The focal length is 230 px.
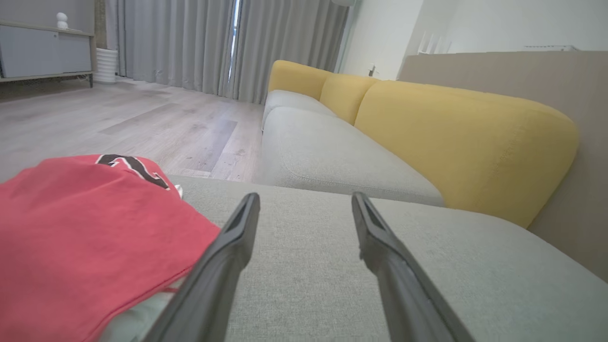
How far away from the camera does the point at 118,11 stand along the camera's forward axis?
106.80 inches

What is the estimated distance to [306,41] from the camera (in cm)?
321.2

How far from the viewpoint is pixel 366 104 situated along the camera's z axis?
153.2 cm

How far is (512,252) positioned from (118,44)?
4.148 metres

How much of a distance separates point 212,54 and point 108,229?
363.5cm

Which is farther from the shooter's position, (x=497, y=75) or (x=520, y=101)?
(x=497, y=75)

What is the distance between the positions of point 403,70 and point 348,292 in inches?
75.08

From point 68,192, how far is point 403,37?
2.148 m

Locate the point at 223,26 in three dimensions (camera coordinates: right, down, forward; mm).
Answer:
(-1077, -2049, 2994)

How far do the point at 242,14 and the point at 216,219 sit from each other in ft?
11.672

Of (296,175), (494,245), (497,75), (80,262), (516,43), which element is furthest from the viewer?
(516,43)

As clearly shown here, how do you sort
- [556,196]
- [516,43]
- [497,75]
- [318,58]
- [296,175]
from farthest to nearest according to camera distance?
1. [318,58]
2. [516,43]
3. [497,75]
4. [556,196]
5. [296,175]

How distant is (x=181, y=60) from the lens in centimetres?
308.9

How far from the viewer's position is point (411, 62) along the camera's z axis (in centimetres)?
165.2

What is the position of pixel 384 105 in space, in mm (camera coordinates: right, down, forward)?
(448, -431, 1308)

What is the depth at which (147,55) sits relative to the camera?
9.776 feet

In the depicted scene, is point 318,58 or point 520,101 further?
point 318,58

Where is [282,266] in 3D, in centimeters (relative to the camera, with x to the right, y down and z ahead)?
(-2.4, 9.2, 25.0)

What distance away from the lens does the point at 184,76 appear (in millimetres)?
3175

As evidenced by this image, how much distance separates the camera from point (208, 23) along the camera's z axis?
9.702 ft

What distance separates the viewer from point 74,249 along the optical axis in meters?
0.129

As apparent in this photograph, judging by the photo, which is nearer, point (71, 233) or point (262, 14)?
point (71, 233)

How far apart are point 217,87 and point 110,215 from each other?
3617mm
